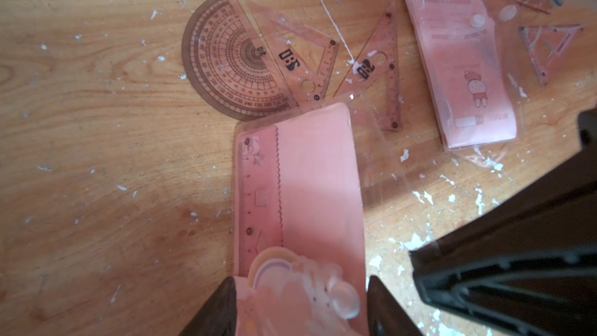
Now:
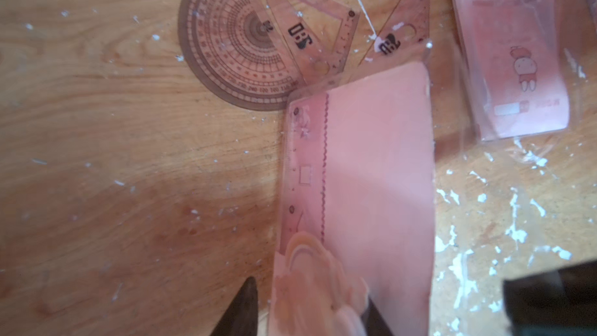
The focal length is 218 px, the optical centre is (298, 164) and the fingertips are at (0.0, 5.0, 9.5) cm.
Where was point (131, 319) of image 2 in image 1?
[128, 322]
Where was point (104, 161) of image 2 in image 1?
[108, 168]
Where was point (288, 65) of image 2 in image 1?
[279, 84]
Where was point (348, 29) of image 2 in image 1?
[330, 55]
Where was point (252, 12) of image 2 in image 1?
[248, 39]
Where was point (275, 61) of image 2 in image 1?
[268, 80]
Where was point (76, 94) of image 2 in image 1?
[84, 107]
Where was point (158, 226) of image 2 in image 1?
[158, 228]
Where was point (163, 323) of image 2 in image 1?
[161, 324]
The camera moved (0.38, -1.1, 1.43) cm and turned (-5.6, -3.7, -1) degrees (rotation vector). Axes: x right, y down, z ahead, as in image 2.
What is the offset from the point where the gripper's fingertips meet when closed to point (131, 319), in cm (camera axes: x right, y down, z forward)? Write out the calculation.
Same point in image 1: (128, 322)
Lens distortion: small
With the camera's turn undone = (128, 322) rotated by (5.6, 3.7, 1) degrees = (156, 283)
Shift in y = 283 - 319 = -36 px
Pixels from centre = 283 - 164 = 119 px
Depth = (focal length × move down - pixels from centre × move ahead) / shift = (218 × (-1.1) - 119 × 1.43) / (-36) = (-239.8 - 170.17) / (-36) = -409.97 / (-36) = 11.4 cm
Right of the camera ≈ -8.8 cm
Down from the camera ≈ 7.6 cm
From the fingertips = (right, down, depth) - fingertips = (-8.8, 7.6, 11.4) - (0.0, 5.0, 9.5) = (-8.8, 2.6, 1.9) cm
Between the fingers? no
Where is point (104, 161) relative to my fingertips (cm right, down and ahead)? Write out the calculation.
Same point in image 1: (108, 168)
Lens distortion: small
With the camera's turn undone = (108, 168) rotated by (5.6, 3.7, 1) degrees = (131, 144)
Shift in x = 131 - 104 = 27 px
Pixels from centre = 131 - 298 = -167 px
Depth = (focal length × move right - pixels from centre × move ahead) / shift = (218 × 0.38 - (-167) × 1.43) / 27 = (82.84 - (-238.81)) / 27 = 321.65 / 27 = 11.9 cm
Right of the camera = (x - centre x) × depth / focal length = (104 - 298) × 11.9 / 218 = -10.6 cm
Down from the camera = (y - centre y) × depth / focal length = (161 - 164) × 11.9 / 218 = -0.2 cm
From the fingertips = (right, down, depth) - fingertips = (-10.6, -0.2, 11.9) - (0.0, 5.0, 9.5) = (-10.6, -5.2, 2.4) cm
Between the fingers? no
